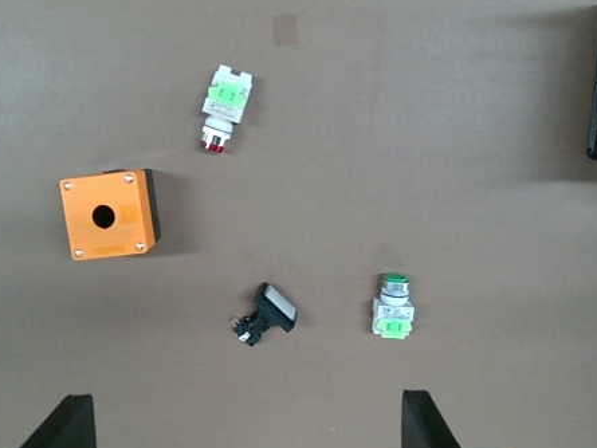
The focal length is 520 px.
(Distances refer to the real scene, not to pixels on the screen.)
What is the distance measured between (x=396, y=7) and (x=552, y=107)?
0.19 meters

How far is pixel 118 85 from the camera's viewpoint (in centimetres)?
51.8

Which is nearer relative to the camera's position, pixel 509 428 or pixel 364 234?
pixel 364 234

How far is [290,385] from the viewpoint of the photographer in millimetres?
581

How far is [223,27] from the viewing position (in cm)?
51.3

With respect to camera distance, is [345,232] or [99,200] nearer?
[99,200]

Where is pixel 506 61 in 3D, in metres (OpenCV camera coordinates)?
(0.212, -0.167, 0.530)

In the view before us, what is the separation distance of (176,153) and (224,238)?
0.10 m

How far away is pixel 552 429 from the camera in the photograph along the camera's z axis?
1.977 feet

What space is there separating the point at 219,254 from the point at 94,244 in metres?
0.13

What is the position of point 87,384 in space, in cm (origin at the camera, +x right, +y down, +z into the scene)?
(-23.3, 17.7, 57.2)

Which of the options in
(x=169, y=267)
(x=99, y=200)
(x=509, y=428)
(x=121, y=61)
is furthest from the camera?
(x=509, y=428)

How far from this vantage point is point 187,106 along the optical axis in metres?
0.53

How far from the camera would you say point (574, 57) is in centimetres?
53.2

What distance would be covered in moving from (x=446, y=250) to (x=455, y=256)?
13 millimetres

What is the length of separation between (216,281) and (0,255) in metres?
0.23

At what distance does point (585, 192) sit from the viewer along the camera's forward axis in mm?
557

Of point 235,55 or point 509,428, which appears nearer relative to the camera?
point 235,55

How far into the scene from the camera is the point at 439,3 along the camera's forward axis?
51.7cm

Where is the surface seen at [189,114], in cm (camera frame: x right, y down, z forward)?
(-11.2, -11.2, 52.6)

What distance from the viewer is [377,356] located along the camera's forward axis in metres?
0.58

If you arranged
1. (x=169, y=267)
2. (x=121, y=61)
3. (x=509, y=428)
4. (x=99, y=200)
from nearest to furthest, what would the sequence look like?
(x=99, y=200), (x=121, y=61), (x=169, y=267), (x=509, y=428)

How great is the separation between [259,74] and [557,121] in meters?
0.31
